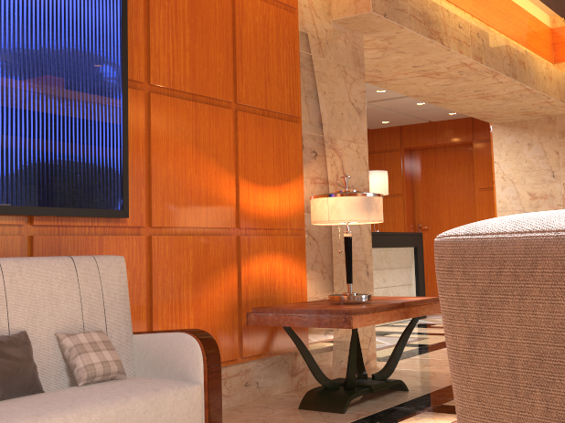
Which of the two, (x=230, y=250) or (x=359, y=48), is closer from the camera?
(x=230, y=250)

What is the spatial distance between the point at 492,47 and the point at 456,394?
309 inches

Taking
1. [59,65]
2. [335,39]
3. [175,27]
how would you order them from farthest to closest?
1. [335,39]
2. [175,27]
3. [59,65]

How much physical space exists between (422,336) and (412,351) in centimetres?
125

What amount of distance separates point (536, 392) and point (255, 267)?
4426mm

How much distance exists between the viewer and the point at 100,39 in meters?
4.13

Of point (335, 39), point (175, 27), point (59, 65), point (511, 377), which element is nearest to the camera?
point (511, 377)

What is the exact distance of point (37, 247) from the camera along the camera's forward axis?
12.5 feet

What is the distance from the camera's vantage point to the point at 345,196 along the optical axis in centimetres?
486

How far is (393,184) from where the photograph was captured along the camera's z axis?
1425cm

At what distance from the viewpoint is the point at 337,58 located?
20.8 ft

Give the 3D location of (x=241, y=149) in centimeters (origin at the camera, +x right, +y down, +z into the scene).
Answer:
(-26, -40, 517)

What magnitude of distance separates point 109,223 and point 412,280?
7224mm

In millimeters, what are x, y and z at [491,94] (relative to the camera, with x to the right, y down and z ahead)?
(2489, -1396, 9617)

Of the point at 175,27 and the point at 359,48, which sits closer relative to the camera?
the point at 175,27

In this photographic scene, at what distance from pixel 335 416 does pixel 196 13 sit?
251 cm

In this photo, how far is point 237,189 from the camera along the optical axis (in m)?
5.14

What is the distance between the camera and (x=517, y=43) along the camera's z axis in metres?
10.2

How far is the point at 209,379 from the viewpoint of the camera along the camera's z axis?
364cm

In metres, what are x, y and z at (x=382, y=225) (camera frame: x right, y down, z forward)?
(1.76, 0.24, 14.35)

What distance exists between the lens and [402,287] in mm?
10631

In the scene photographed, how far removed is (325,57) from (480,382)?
18.0ft

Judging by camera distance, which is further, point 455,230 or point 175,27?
point 175,27
